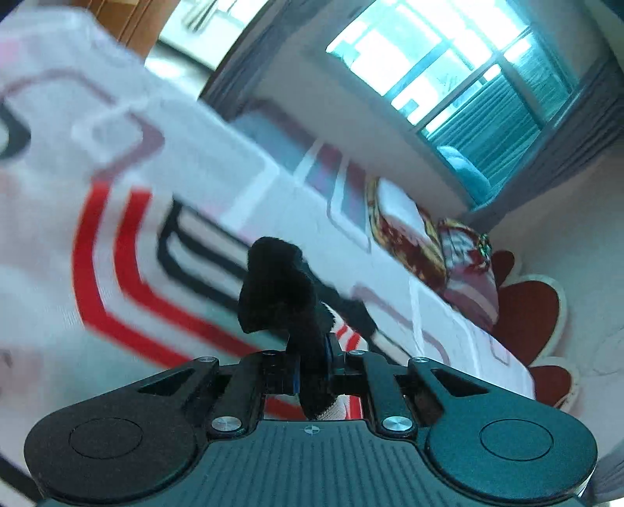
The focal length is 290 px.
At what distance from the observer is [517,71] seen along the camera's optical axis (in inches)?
49.46

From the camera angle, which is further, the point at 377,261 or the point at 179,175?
the point at 377,261

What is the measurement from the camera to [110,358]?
5.70 inches

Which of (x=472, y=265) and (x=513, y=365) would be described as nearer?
(x=513, y=365)

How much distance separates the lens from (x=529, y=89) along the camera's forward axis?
4.279ft

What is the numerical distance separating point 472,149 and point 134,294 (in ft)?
11.62

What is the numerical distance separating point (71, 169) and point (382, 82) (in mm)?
1943

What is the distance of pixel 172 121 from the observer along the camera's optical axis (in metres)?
0.33

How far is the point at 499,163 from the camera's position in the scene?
2.66 m

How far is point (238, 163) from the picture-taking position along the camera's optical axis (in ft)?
1.23

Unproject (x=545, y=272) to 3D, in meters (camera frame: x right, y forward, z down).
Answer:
(1.646, 1.574, 0.018)

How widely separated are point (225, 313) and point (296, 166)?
3.703ft

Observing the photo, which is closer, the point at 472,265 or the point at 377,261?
the point at 377,261

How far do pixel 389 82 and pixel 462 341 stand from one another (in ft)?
5.73

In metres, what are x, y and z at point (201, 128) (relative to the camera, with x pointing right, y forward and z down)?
(-0.159, 0.367, -0.204)

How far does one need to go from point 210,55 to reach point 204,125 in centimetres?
311.3

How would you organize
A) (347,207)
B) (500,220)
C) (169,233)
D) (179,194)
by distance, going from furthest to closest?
(500,220) → (347,207) → (179,194) → (169,233)

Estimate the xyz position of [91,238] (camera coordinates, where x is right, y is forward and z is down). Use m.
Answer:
(-0.169, 0.178, -0.024)

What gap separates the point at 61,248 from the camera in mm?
156

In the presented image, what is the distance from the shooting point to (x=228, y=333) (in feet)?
0.72

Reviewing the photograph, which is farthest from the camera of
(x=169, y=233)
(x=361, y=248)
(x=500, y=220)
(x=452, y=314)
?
(x=500, y=220)

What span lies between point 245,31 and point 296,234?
168.3 centimetres

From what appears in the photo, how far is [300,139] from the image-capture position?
1497 mm
